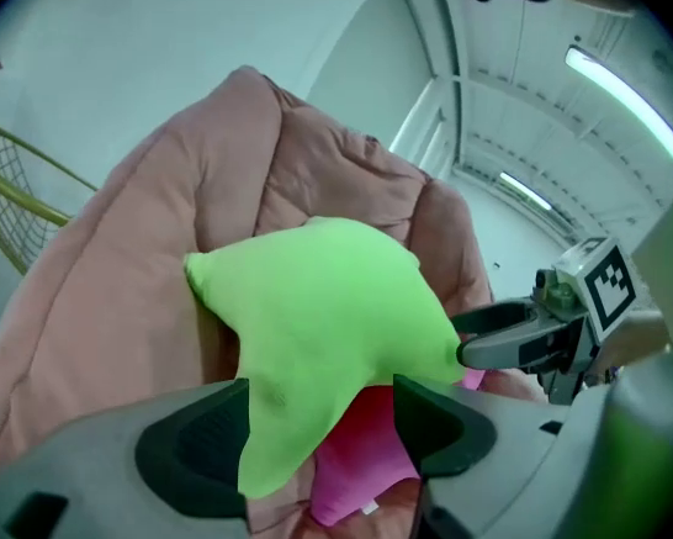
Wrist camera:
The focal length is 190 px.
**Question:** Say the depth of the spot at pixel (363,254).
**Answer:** 16.8 cm.

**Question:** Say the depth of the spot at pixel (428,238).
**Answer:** 42.7 cm.

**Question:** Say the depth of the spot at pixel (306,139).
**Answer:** 30.5 cm.

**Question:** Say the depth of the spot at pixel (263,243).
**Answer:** 16.8 cm.

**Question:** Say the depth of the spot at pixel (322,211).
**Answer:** 35.1 cm.

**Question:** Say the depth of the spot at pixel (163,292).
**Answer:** 11.0 cm.

